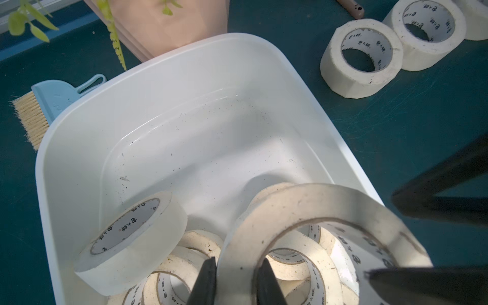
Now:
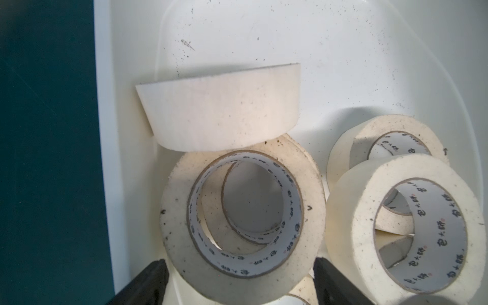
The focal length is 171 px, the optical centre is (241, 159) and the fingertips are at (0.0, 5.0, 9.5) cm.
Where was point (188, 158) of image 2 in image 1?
[112, 298]
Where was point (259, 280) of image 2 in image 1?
out of view
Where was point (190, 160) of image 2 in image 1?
[113, 299]
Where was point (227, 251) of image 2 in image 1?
out of view
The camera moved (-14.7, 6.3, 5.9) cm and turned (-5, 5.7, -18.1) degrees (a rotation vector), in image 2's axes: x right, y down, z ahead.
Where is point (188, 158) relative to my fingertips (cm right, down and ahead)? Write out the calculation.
In image 1: (112, 298)
Lens distortion: small
With the camera's turn undone = (112, 298) rotated by (5, -5.7, 18.1) degrees = (54, 237)
Shift in x = 54 - 188 = -134 px
Pixels from centre = 54 - 241 = -187 px
Depth = (focal length * move right - pixels from centre * move ahead) / shift = (171 * (-14.7) - (-187) * 5.9) / (-134) = (-2513.7 - (-1103.3)) / (-134) = -1410.4 / (-134) = 10.5 cm
Right of the camera = (x - centre x) * depth / focal length = (188 - 241) * 10.5 / 171 = -3.3 cm
Down from the camera = (y - centre y) * depth / focal length = (158 - 159) * 10.5 / 171 = -0.1 cm
From the fingertips = (right, down, depth) - fingertips = (-3.3, -0.1, 10.5) - (0.0, 5.0, 9.5) = (-3.3, -5.1, 1.0) cm
If I closed now, would that point be between the fingertips? no
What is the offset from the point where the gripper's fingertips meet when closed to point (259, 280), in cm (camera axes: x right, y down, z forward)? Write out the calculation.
In image 1: out of view, so can't triangulate
Estimated depth: about 11.1 cm
Right of the camera: about 1.1 cm
Down from the camera: about 7.4 cm
From the fingertips = (right, down, depth) - fingertips = (1.1, 7.4, 11.1) - (0.0, 5.0, 9.5) = (1.1, 2.4, 1.6) cm
If I closed now, would that point be between the fingertips? no
